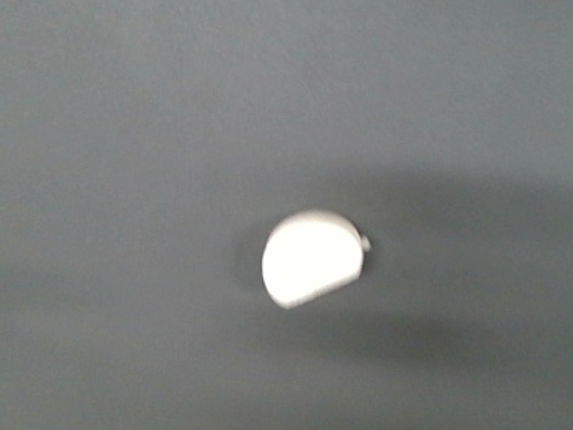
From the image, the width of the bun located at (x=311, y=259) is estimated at 66 mm.
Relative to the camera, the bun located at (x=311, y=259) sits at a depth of 356 mm.
